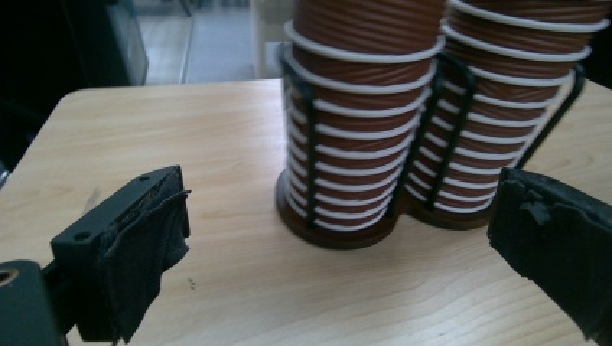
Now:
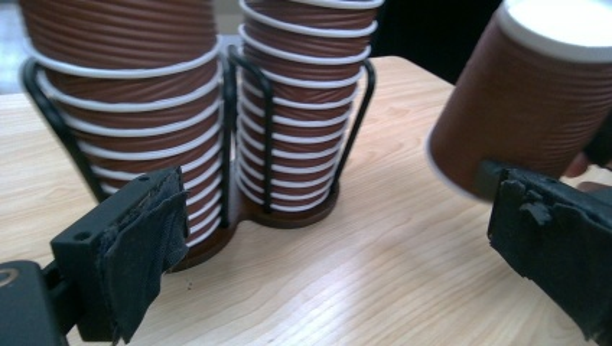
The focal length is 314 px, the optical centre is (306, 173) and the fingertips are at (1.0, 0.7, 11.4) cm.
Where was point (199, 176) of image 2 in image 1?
[389, 164]
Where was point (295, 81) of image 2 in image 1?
[502, 77]
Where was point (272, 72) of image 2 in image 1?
[479, 68]
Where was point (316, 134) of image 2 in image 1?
[504, 135]
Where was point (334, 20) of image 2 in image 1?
[570, 14]
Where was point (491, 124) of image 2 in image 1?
out of view
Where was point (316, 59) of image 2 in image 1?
[532, 55]
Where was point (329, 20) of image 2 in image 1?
[565, 14]
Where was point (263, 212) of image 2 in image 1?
[425, 209]
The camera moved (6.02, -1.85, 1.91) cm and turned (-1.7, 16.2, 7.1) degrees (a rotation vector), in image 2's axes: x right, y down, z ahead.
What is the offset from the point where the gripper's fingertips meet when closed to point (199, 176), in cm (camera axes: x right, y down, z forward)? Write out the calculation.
Match in image 1: (389, 164)
Lens distortion: small
Corrected for the turn = (389, 164) rotated by (1.7, -16.2, -7.1) degrees = (296, 151)
Disparity in x = 296 − 199 = 97 px
Pixels from centre = 296 − 306 = -10 px
Depth = (focal length × move right − pixels from centre × move ahead) / disparity = (314 × 6.02 − (-10) × 1.91) / 97 = (1890.28 − (-19.1)) / 97 = 1909.38 / 97 = 19.7 cm
Right of the camera = (x − centre x) × depth / focal length = (199 − 306) × 19.7 / 314 = -6.7 cm
Down from the camera = (y − centre y) × depth / focal length = (176 − 173) × 19.7 / 314 = 0.2 cm
From the fingertips = (right, down, depth) − fingertips = (-6.7, 0.2, 19.7) − (1.0, 0.7, 11.4) = (-7.7, -0.5, 8.3) cm
Between the fingers? no
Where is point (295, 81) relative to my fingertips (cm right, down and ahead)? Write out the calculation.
Match in image 1: (502, 77)
Lens distortion: small
Corrected for the turn = (502, 77) rotated by (1.7, -16.2, -7.1) degrees = (384, 62)
Disparity in x = 384 − 295 = 89 px
Pixels from centre = 384 − 306 = 78 px
Depth = (focal length × move right − pixels from centre × move ahead) / disparity = (314 × 6.02 − 78 × 1.91) / 89 = (1890.28 − 148.98) / 89 = 1741.3 / 89 = 19.6 cm
Right of the camera = (x − centre x) × depth / focal length = (295 − 306) × 19.6 / 314 = -0.7 cm
Down from the camera = (y − centre y) × depth / focal length = (81 − 173) × 19.6 / 314 = -5.7 cm
From the fingertips = (right, down, depth) − fingertips = (-0.7, -5.7, 19.6) − (1.0, 0.7, 11.4) = (-1.7, -6.4, 8.2) cm
Between the fingers? no
